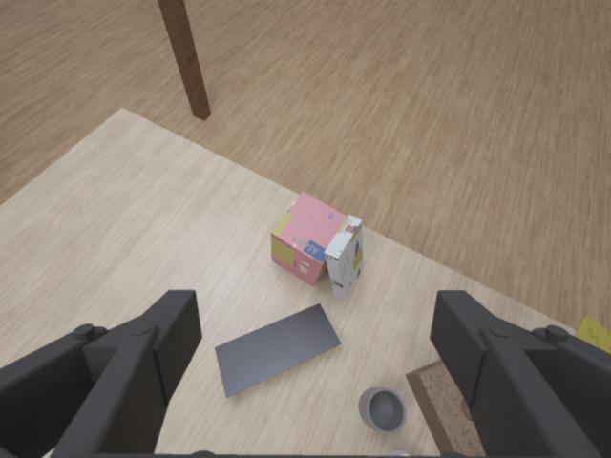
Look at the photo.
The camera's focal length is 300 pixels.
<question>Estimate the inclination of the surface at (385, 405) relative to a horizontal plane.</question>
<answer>0 deg</answer>
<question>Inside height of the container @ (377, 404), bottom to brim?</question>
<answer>29 millimetres</answer>
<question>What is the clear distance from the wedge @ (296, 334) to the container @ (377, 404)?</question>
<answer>54 millimetres</answer>
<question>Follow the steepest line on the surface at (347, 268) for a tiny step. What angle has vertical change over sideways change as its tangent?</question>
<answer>72 deg</answer>
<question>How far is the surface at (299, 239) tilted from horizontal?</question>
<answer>0 deg</answer>
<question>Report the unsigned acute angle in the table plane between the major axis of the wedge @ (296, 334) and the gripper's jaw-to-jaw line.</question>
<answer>24 deg</answer>
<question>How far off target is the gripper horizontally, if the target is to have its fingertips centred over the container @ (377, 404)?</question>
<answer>109 millimetres</answer>
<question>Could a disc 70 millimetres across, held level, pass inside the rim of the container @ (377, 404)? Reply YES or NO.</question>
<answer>NO</answer>
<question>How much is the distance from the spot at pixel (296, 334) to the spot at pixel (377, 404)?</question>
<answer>115 millimetres</answer>
